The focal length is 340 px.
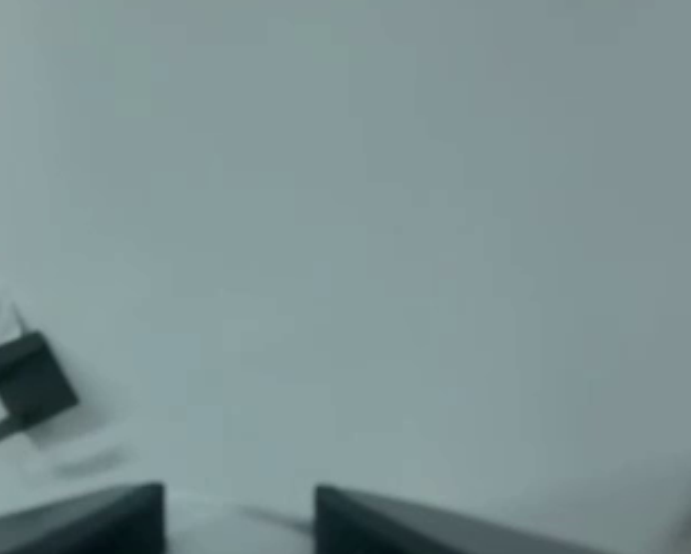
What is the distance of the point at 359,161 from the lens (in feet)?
0.789

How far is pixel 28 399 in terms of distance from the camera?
0.270 m

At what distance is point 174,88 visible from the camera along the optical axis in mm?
234

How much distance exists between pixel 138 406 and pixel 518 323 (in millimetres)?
342

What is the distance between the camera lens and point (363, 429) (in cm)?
26.8

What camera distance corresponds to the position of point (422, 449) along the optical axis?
0.268 metres

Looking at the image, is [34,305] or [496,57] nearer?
[496,57]

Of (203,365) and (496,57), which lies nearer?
(496,57)

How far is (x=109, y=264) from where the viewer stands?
0.254 metres

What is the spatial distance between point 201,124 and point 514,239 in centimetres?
24.2

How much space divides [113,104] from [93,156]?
5.0cm

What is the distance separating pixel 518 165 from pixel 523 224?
40 mm

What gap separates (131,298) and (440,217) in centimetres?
25.9

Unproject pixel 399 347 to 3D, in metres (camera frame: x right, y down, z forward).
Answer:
(0.041, 0.052, 0.258)

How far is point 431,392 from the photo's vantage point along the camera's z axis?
26.2 cm

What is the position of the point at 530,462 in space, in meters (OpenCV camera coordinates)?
(0.167, 0.149, 0.267)

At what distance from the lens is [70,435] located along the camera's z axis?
28.4 cm

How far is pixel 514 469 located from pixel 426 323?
0.513 feet

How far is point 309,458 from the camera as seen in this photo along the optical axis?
0.273m

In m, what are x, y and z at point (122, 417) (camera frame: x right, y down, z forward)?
(-0.223, 0.146, 0.276)
